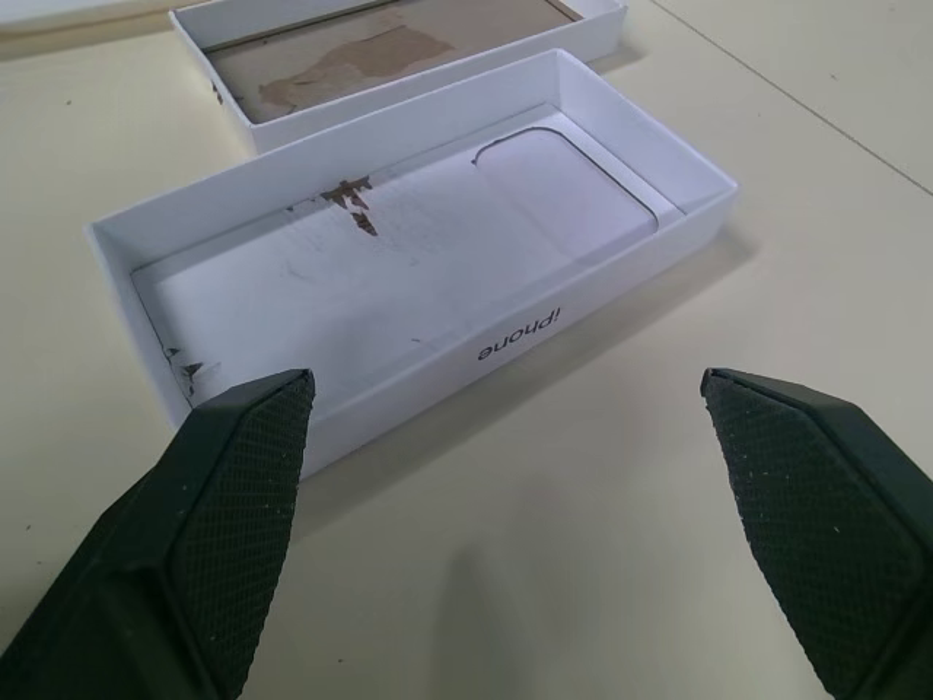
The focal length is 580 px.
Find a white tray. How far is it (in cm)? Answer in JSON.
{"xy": [506, 200], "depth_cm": 23.5}
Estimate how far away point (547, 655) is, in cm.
14.0
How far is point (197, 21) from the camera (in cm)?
27.4
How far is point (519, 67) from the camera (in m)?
0.241
